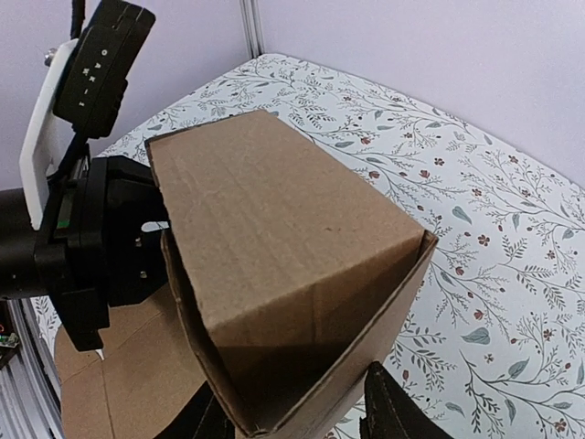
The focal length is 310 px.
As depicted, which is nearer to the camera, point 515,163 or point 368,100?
point 515,163

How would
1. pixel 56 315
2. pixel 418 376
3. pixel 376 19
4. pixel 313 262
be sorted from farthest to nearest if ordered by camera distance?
pixel 376 19
pixel 56 315
pixel 418 376
pixel 313 262

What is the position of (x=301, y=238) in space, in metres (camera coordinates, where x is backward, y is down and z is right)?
(-0.085, 0.006, 0.002)

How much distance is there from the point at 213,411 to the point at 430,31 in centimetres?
57.0

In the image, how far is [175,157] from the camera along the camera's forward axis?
117 mm

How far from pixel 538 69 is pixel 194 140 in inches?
19.67

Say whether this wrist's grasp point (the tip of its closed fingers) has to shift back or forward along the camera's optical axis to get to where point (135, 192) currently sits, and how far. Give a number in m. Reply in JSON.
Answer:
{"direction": "forward", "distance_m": 0.036}

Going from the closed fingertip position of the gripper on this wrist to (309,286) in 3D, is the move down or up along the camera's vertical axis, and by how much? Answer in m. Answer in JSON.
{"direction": "up", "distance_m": 0.036}

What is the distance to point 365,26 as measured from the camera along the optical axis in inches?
20.02

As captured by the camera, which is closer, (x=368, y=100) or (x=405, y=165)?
(x=405, y=165)

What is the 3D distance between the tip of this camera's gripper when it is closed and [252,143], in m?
0.091

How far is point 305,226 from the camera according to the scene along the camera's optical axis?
88 mm

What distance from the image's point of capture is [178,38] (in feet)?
1.861

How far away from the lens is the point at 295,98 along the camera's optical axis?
0.555 m

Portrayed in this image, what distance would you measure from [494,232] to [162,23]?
0.695 meters

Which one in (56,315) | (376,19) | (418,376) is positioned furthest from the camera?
(376,19)

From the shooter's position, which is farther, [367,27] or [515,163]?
[367,27]

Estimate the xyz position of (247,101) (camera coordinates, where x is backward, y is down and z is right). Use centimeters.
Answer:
(-56.1, -21.9, -8.8)

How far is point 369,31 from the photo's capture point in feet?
1.667

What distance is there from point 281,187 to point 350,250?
0.111 ft

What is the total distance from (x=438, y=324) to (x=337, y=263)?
0.267m

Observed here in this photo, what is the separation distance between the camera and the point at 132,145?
517 mm

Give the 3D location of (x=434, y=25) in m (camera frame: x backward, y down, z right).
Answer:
(-0.414, -0.320, 0.234)

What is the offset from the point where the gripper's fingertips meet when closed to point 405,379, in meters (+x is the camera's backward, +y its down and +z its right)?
(-0.162, 0.100, 0.104)

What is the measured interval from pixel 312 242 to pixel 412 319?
0.845 ft

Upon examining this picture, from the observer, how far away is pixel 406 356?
269 mm

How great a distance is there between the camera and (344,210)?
0.093m
